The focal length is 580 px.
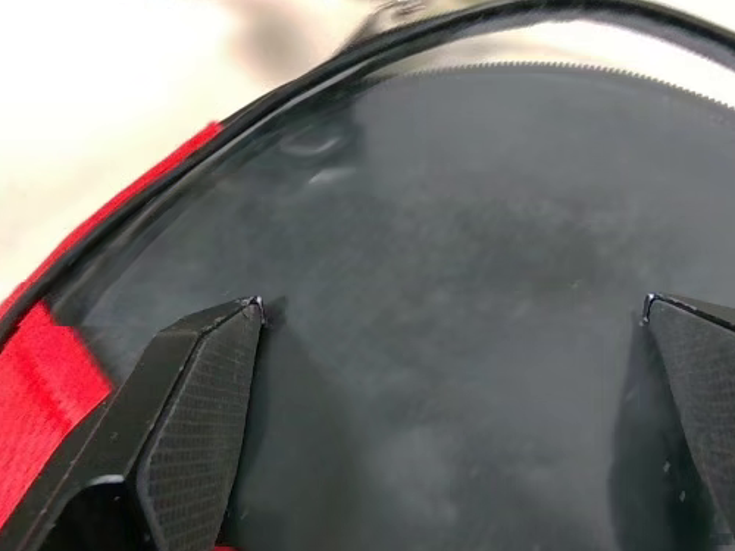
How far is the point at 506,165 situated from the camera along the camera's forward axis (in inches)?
4.74

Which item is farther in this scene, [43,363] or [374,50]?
[374,50]

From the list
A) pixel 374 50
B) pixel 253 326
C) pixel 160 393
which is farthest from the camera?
pixel 374 50

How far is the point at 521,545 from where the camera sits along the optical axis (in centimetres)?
8.5

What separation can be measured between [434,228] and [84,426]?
2.83 inches

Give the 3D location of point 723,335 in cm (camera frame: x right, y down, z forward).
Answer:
(4.9, 0.8, 7.8)

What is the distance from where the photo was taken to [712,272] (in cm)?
10.6

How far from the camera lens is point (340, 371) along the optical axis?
103 mm

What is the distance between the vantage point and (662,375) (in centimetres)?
9.8

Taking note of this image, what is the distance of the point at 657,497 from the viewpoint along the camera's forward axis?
3.45 inches

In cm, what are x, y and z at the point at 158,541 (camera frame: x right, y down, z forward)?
(-2.3, 2.9, 6.4)

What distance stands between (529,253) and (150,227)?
0.074 meters

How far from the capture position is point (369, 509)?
3.53 inches

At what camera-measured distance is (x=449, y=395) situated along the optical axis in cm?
9.9

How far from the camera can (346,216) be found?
0.118 metres

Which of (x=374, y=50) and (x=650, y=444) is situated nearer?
(x=650, y=444)

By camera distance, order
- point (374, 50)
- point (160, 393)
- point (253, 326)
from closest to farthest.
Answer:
1. point (160, 393)
2. point (253, 326)
3. point (374, 50)

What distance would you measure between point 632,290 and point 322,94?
78 millimetres

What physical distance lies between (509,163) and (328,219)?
0.130 feet

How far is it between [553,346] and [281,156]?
0.067 meters

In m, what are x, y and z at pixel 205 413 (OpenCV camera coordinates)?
(-0.021, 0.018, 0.076)

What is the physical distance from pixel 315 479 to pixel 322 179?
0.060m

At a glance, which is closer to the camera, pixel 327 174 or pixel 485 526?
pixel 485 526
